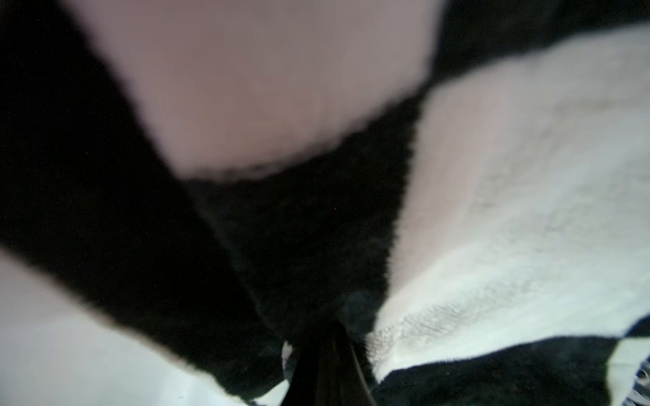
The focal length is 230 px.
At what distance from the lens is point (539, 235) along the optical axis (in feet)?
0.226

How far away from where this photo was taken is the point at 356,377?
0.206ft

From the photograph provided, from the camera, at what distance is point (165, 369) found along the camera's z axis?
0.314 feet

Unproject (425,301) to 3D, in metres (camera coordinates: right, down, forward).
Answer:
(0.041, 0.039, 0.093)

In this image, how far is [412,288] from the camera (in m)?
0.085

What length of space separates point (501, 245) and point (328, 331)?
0.065m

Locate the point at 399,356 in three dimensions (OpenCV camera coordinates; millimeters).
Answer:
(36, 71, 109)

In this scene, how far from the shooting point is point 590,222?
66 mm

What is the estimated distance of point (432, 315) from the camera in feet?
0.329

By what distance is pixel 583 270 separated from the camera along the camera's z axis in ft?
0.259

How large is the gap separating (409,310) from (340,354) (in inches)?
1.57

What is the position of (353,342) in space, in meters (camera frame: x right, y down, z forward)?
(0.012, 0.056, 0.096)

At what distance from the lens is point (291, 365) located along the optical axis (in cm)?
9.1

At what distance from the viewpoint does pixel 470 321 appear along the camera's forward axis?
104mm
